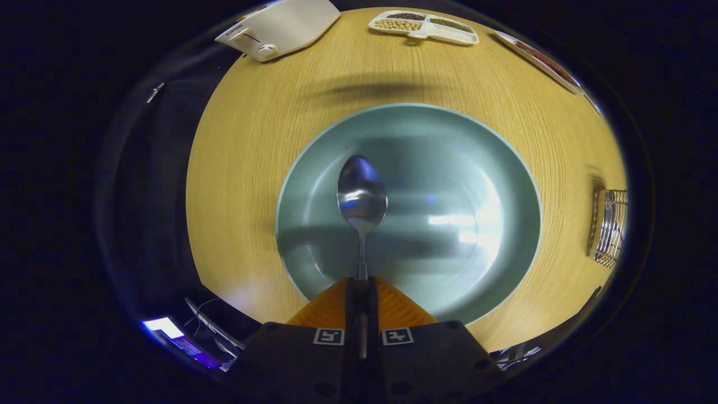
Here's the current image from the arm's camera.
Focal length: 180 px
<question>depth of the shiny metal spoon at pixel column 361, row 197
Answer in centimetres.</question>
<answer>13.3cm</answer>
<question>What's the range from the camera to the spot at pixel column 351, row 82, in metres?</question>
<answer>0.149m</answer>
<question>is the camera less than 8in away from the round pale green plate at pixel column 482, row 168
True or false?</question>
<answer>true</answer>
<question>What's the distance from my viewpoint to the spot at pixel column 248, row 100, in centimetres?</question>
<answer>19.2cm</answer>
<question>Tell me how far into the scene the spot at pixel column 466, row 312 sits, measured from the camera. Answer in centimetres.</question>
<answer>11.7cm</answer>
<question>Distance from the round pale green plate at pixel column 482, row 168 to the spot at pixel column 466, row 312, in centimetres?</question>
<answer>13.9cm</answer>
